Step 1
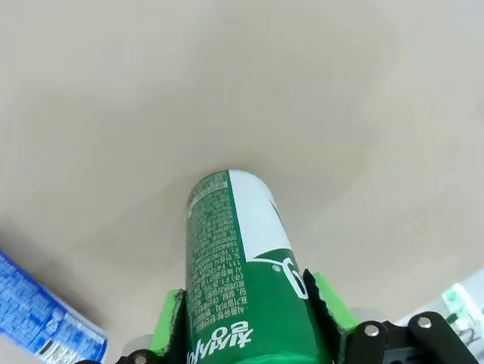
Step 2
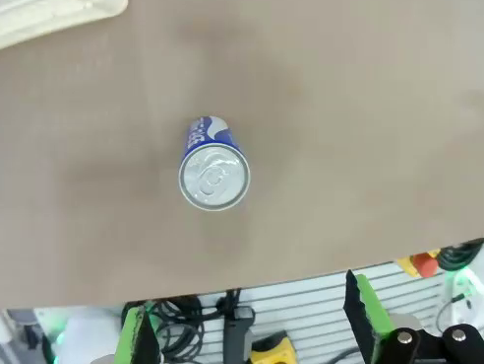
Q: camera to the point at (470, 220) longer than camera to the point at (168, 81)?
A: yes
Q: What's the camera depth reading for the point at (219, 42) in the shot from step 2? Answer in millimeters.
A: approx. 346 mm
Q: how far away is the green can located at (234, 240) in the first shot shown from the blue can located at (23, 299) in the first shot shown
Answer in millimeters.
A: approx. 167 mm
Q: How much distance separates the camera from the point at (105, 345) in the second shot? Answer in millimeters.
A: approx. 522 mm
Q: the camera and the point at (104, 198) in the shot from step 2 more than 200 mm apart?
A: yes
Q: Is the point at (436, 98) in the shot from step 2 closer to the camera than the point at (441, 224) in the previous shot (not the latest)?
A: no
